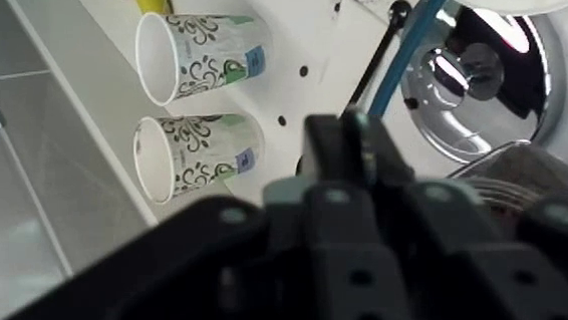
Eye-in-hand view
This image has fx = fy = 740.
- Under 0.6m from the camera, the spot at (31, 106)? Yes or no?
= No
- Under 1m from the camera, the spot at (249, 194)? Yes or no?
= Yes
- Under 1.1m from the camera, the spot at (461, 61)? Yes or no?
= Yes
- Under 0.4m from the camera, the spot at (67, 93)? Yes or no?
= No
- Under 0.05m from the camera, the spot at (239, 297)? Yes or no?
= No
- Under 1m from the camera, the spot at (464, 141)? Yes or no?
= Yes
